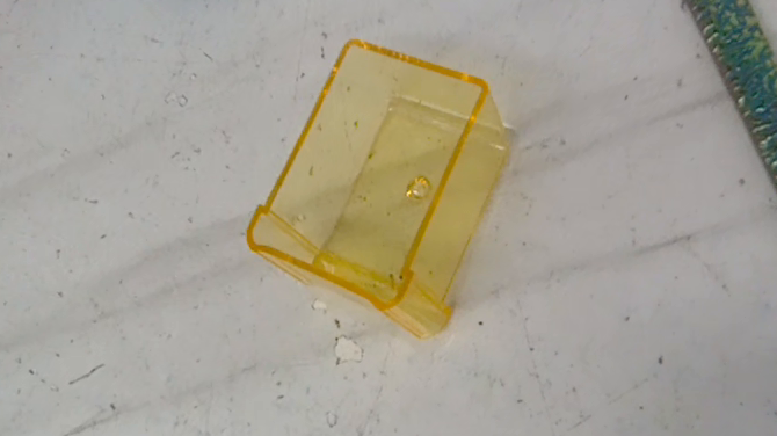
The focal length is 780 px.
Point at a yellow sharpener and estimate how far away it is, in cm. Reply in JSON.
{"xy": [368, 224], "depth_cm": 22.7}
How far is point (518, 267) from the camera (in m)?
0.212
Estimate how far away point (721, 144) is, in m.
0.203
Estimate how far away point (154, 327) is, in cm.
24.1
